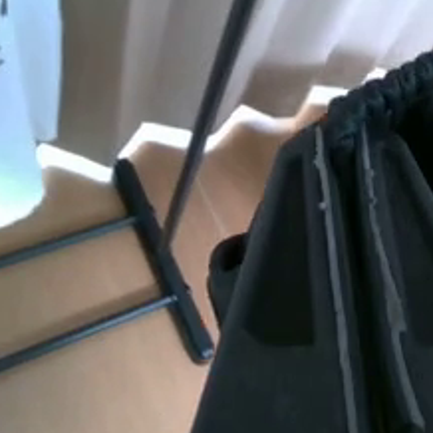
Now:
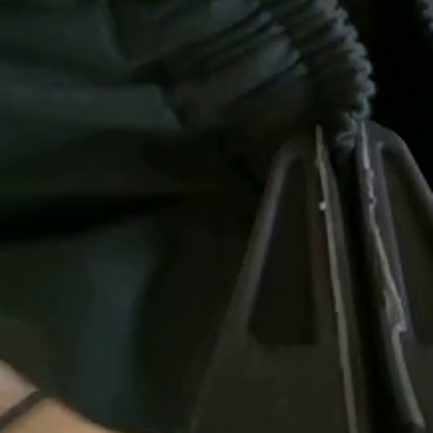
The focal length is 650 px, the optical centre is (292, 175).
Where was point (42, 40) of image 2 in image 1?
out of view
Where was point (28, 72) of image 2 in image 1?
out of view
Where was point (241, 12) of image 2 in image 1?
out of view
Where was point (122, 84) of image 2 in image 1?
out of view
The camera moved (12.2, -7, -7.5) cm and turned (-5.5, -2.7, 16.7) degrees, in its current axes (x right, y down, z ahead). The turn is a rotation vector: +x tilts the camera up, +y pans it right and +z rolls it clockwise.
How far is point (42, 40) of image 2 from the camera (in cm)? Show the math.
In image 1: out of view, so can't triangulate
Estimated depth: about 12.2 cm
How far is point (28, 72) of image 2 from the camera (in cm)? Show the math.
In image 1: out of view, so can't triangulate
Estimated depth: about 12.6 cm
